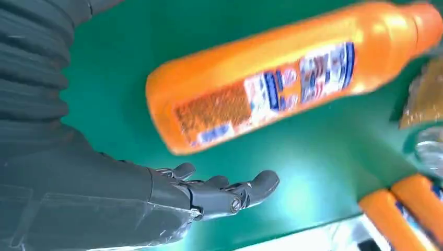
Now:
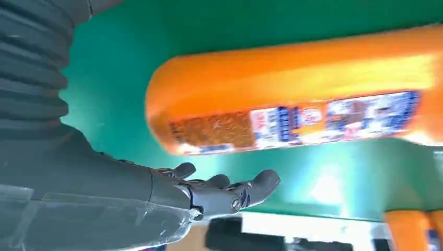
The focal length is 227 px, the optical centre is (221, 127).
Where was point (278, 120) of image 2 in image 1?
[266, 85]
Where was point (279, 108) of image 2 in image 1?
[265, 73]
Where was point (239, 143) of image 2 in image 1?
[237, 118]
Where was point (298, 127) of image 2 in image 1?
[282, 89]
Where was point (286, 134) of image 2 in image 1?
[275, 99]
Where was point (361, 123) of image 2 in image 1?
[324, 77]
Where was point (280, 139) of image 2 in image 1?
[271, 106]
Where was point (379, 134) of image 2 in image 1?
[336, 87]
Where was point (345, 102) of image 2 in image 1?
[309, 59]
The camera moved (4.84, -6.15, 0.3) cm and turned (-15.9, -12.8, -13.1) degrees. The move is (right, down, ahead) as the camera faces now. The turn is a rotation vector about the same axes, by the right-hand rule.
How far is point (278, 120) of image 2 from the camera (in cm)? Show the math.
Same point in image 1: (266, 85)
Lens distortion: small
Corrected for the turn = (266, 85) rotated by (15.9, 12.8, 13.1) degrees = (348, 28)
Parallax in y = 28 − 120 = -92 px
Pixels from centre = 28 − 127 = -99 px
Depth = (focal length × move down − pixels from centre × move ahead) ÷ parallax = (227 × (-6.15) − (-99) × 0.3) ÷ (-92) = (-1396.05 − (-29.7)) ÷ (-92) = -1366.35 ÷ (-92) = 14.9 cm
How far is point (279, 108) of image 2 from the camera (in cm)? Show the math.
Same point in image 1: (265, 73)
Lens distortion: small
Corrected for the turn = (265, 73) rotated by (15.9, 12.8, 13.1) degrees = (351, 13)
Parallax in y = 13 − 108 = -95 px
Pixels from centre = 13 − 127 = -114 px
Depth = (focal length × move down − pixels from centre × move ahead) ÷ parallax = (227 × (-6.15) − (-114) × 0.3) ÷ (-95) = (-1396.05 − (-34.2)) ÷ (-95) = -1361.85 ÷ (-95) = 14.3 cm
